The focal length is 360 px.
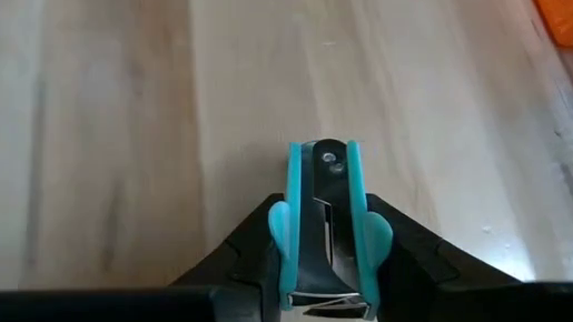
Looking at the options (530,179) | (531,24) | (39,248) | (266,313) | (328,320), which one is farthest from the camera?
(531,24)

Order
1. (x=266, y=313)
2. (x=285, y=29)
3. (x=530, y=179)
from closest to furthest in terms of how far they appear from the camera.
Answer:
(x=266, y=313)
(x=285, y=29)
(x=530, y=179)

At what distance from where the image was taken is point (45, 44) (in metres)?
0.102

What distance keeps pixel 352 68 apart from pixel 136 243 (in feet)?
0.330

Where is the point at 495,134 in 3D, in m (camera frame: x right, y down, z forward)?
(0.097, -0.012, 0.164)

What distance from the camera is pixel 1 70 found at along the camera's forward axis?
96 mm

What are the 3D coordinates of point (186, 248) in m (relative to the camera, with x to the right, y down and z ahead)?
(-0.027, 0.024, 0.100)

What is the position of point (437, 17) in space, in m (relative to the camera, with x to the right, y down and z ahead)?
(0.076, -0.072, 0.175)

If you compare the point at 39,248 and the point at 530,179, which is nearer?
the point at 39,248

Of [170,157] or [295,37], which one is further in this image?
[295,37]

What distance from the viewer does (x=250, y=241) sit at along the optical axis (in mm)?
75

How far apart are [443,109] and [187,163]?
112 mm

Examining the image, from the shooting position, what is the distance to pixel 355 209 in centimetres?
9.3

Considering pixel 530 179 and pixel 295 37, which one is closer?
pixel 295 37

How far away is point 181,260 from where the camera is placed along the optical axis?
0.099 meters

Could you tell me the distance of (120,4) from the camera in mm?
114

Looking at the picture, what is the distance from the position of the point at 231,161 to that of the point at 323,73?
0.170 ft

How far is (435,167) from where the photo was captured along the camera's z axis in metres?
0.144

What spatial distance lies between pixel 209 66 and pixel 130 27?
0.089ft

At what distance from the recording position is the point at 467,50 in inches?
6.93

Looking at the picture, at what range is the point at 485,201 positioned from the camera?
5.84 inches

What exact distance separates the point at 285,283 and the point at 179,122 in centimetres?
5.9

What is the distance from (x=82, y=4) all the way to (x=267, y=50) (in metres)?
0.060
